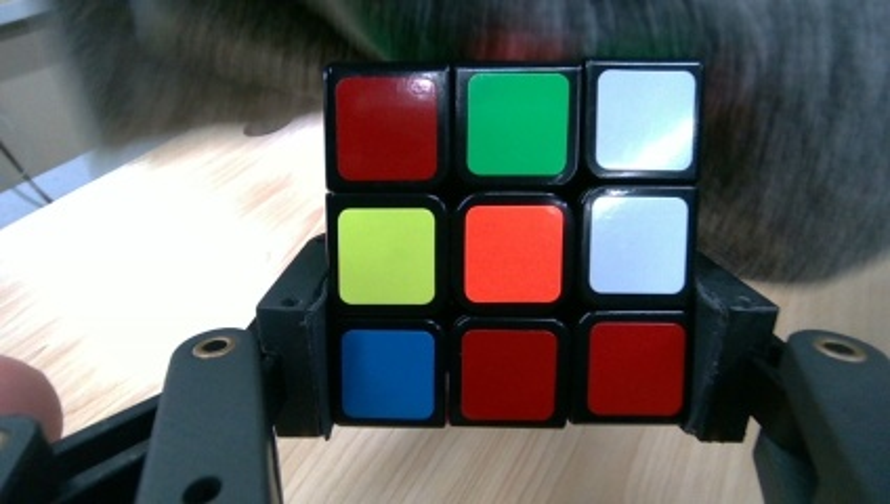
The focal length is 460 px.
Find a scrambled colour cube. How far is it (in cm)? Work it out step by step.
Pixel: (511, 244)
Edge pixels: (328, 243), (693, 243)
Apparent size = 693 − 328 = 365 px
Physical size ≈ 6.3 cm
Distance from the camera = focal length × physical size / apparent size = 460 × 6.3 / 365 = 7.9 cm
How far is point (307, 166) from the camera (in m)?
0.37
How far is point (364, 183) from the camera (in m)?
0.08
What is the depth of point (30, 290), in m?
0.30
